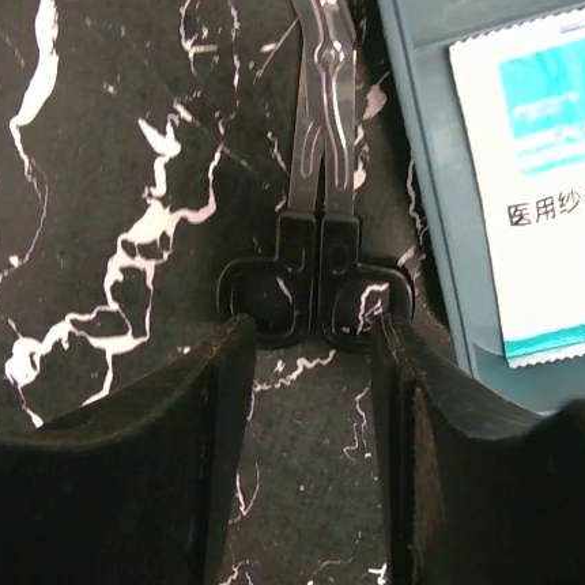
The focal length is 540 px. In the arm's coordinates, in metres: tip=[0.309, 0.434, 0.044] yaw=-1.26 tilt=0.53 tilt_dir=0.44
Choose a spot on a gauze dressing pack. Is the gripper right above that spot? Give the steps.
Gauze dressing pack: at (572, 95)
Going straight down, the gripper lands at: (319, 292)
Offset right in the picture ≈ 0.068 m
Offset up in the picture ≈ 0.061 m
Picture right, in the arm's axes = (cos(yaw), sin(yaw)) = (cos(-1.26), sin(-1.26)) = (0.306, -0.952)
Picture up, in the arm's axes = (-sin(yaw), cos(yaw)) = (0.952, 0.306)
Move = offset right × picture right + offset up × picture up = 0.068 × (0.306, -0.952) + 0.061 × (0.952, 0.306) = (0.079, -0.046) m
Target = tip + move = (0.309, 0.434) + (0.079, -0.046) = (0.388, 0.388) m
Length of the move = √(0.079² + (-0.046)²) = 0.091 m
Lined up (within 0.02 m)? 0.091 ≥ 0.02, so no
